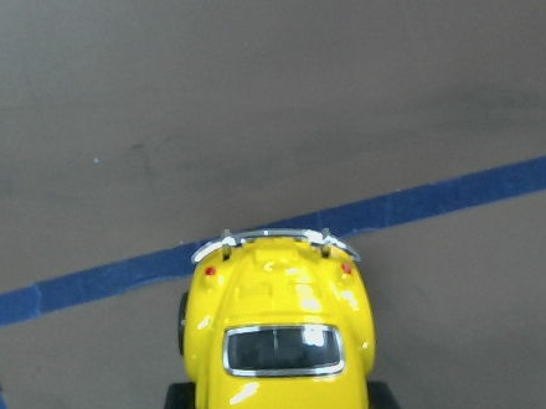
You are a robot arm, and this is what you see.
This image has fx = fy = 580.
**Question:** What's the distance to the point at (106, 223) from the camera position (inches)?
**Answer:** Approximately 6.7 inches.

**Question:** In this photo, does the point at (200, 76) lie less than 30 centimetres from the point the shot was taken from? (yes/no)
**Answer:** Yes

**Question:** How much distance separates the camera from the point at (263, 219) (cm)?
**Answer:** The depth is 17.1 centimetres.

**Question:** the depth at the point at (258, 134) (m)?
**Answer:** Approximately 0.167 metres.

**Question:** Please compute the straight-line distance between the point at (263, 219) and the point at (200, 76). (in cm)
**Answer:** Roughly 4.6 centimetres in a straight line.

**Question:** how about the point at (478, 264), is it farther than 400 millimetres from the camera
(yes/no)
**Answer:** No

